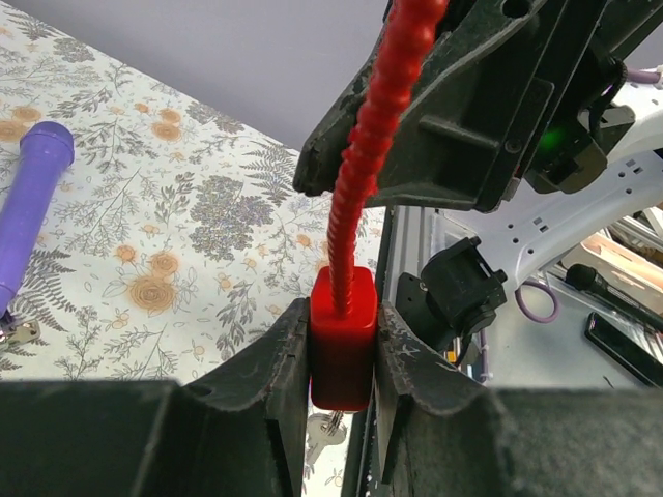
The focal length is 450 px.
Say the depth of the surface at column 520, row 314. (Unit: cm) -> 69.3 cm
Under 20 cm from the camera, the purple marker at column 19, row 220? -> no
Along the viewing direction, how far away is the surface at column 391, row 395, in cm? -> 9.0 cm
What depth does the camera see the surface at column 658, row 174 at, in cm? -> 41.5 cm
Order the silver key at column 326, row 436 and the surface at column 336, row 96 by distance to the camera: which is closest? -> the silver key at column 326, row 436
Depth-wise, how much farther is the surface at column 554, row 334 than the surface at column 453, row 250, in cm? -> 22.3 cm
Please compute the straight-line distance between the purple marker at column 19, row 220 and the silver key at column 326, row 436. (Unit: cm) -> 34.5 cm
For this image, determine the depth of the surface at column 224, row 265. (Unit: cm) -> 51.6 cm
